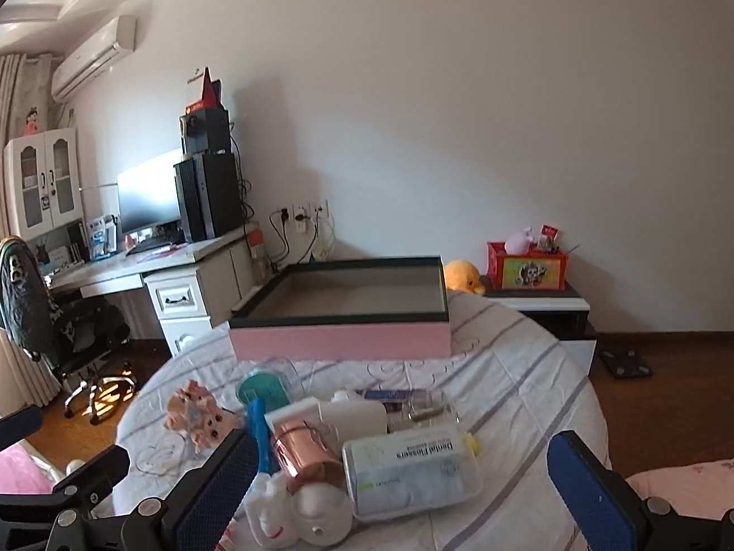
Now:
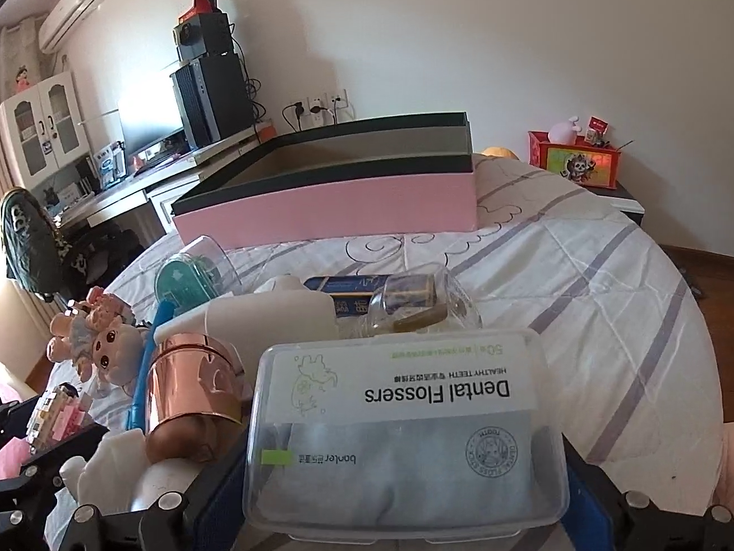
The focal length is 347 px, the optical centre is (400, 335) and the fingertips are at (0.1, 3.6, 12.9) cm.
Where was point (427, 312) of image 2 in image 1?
[430, 411]
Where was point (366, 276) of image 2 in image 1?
[388, 390]
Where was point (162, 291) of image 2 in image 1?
[243, 390]
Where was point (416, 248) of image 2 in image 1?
[413, 370]
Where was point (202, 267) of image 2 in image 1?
[283, 379]
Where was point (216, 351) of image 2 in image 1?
[313, 428]
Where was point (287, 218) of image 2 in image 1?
[323, 345]
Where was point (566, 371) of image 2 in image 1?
[503, 436]
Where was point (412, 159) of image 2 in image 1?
[412, 314]
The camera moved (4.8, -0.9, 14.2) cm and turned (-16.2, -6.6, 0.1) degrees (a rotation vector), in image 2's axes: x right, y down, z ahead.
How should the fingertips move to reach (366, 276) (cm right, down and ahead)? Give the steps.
In image 1: (388, 390)
Lens distortion: small
Without the rotation = (388, 390) rotated by (16.2, 6.6, -0.1) degrees = (428, 291)
Parallax in x = 428 − 366 = 62 px
Pixels from centre = 428 − 400 = 28 px
Depth = (focal length × move right − pixels from centre × move ahead) ÷ parallax = (347 × 4.8 − 28 × 14.2) ÷ 62 = (1665.6 − 397.6) ÷ 62 = 1268 ÷ 62 = 20.5 cm
Right of the camera = (x − centre x) × depth ÷ focal length = (366 − 400) × 20.5 ÷ 347 = -2.0 cm
Down from the camera = (y − centre y) × depth ÷ focal length = (276 − 335) × 20.5 ÷ 347 = -3.5 cm
Offset = (right, down, depth) − fingertips = (-2.0, -3.5, 20.5) − (0.1, 3.6, 12.9) = (-2.1, -7.1, 7.6) cm
Is that point where the fingertips would close? no
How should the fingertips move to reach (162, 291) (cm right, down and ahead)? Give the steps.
In image 1: (243, 390)
Lens distortion: too large to triangulate
Depth ≈ 20.2 cm
Right of the camera ≈ -16.9 cm
Down from the camera ≈ -3.1 cm
Offset = (right, down, depth) − fingertips = (-16.9, -3.1, 20.2) − (0.1, 3.6, 12.9) = (-17.0, -6.7, 7.3) cm
Is that point where the fingertips would close? no
